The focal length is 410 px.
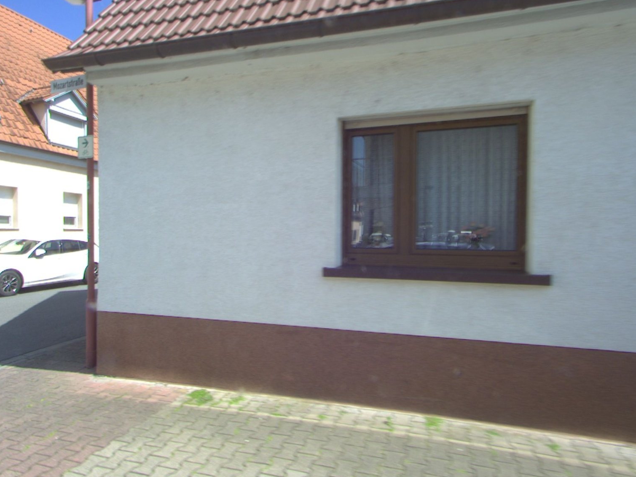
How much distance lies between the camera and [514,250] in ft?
12.4

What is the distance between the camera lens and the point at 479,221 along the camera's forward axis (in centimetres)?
388

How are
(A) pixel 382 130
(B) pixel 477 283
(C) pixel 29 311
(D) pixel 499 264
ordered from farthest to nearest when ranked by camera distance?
1. (C) pixel 29 311
2. (A) pixel 382 130
3. (D) pixel 499 264
4. (B) pixel 477 283

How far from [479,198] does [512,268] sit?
2.40ft

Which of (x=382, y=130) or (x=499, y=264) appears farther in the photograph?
(x=382, y=130)

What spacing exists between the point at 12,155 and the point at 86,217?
336 centimetres

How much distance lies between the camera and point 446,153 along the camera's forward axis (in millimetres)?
3937

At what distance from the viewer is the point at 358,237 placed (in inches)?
166

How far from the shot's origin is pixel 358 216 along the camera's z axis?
4207mm

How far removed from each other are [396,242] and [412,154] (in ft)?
2.51

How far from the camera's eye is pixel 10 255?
1052 cm

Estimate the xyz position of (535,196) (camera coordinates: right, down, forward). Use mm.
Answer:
(1728, -315, 3351)

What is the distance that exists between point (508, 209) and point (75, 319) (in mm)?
7210

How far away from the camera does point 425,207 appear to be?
3.96 meters

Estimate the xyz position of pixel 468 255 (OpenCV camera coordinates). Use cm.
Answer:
(129, 15, 359)

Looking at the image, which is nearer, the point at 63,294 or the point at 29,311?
the point at 29,311

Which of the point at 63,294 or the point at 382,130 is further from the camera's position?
the point at 63,294

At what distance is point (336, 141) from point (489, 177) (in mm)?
1460

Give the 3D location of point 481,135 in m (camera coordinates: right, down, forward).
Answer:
(1.50, -0.90, 3.85)

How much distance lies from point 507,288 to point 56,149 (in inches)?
611

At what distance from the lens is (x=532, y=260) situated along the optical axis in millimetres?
3391

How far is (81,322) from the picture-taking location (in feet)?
23.1

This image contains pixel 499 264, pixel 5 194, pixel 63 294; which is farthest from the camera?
pixel 5 194
